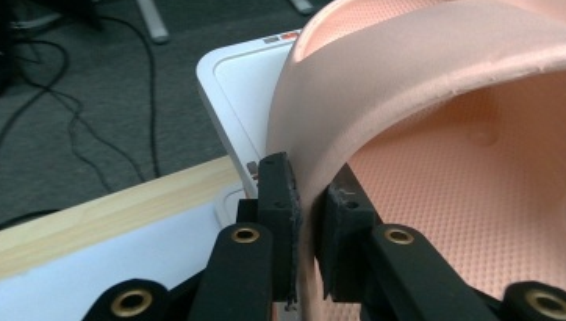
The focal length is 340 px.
| the spot at 300,165 → the spot at 482,216 length (inches) | 5.0 |
| the spot at 330,35 ↔ the spot at 480,61 distance (inches) | 4.0 |
| distant one of the spot at 480,61, the spot at 124,19 | spot at 124,19 |
| the spot at 482,216 camera depth (inches) | 6.9 |
| the spot at 128,124 camera depth (inches) | 48.3 |
